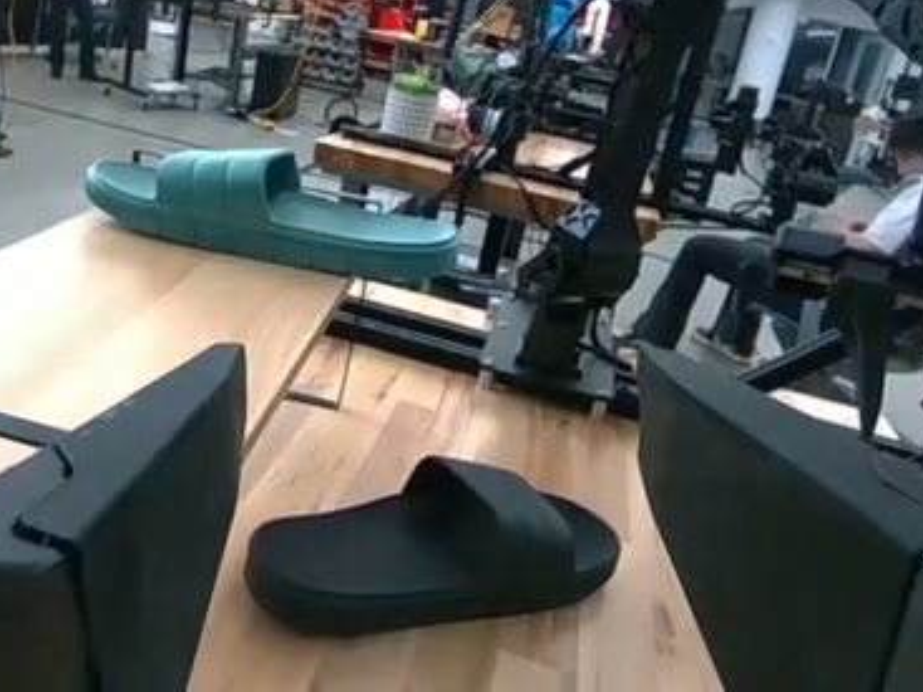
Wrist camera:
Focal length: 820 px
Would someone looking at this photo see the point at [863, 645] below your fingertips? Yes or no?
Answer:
Yes
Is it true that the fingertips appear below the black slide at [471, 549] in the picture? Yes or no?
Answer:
No
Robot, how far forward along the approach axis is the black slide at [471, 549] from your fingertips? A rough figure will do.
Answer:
~0.29 m
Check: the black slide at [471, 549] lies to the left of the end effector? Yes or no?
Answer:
No
